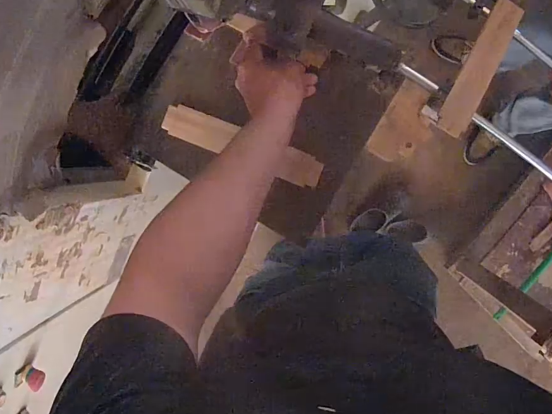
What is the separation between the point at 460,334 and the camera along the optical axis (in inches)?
53.60

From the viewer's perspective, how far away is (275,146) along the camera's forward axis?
445 millimetres

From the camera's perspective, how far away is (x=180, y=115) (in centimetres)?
55.1

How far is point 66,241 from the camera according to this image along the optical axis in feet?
1.548

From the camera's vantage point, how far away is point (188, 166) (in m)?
0.571

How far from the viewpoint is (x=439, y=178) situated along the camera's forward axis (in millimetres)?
1317

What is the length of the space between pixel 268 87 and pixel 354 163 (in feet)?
3.068

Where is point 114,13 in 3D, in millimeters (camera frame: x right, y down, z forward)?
(-396, -437, 766)

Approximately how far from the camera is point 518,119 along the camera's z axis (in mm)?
1090

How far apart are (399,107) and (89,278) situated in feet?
1.840

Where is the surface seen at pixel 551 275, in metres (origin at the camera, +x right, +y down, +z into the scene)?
(1.002, 0.258, 1.156)

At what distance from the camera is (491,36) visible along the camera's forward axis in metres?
0.463

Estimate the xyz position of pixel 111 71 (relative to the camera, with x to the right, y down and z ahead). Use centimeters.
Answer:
(-38.6, -30.1, 79.0)

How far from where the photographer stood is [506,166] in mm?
1238
